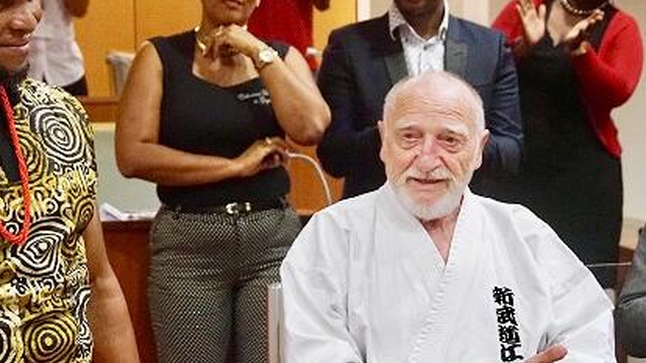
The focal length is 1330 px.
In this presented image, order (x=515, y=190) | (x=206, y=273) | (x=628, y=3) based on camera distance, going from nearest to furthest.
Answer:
(x=206, y=273), (x=515, y=190), (x=628, y=3)

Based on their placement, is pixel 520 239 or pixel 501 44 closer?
pixel 520 239

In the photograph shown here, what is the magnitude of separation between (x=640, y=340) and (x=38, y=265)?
3.46ft

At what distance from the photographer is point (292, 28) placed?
4.93 meters

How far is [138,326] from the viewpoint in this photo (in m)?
3.31

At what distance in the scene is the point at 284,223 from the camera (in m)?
3.18

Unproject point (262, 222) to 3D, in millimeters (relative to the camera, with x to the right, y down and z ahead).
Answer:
(-142, 96, 3149)

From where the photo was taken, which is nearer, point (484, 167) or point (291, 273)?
point (291, 273)

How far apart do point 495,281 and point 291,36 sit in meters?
2.81

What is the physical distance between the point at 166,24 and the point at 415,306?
6604 millimetres

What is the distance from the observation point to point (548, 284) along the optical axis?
225cm

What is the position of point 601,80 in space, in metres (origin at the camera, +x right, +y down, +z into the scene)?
(0.75, -0.27, 3.60)

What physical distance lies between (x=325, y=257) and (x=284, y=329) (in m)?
0.14

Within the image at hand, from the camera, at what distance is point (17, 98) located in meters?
1.91

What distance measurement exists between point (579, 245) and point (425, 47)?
29.7 inches

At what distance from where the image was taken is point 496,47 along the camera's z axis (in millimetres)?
3386

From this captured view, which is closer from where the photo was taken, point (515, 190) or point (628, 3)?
point (515, 190)

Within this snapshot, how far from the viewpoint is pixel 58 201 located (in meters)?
1.84

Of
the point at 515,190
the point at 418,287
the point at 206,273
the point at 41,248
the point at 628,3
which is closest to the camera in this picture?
the point at 41,248

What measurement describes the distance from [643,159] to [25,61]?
20.4ft

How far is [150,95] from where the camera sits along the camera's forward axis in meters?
3.18

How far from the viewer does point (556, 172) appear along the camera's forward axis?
12.2 feet

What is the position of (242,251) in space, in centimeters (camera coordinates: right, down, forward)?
(-19, 17, 313)
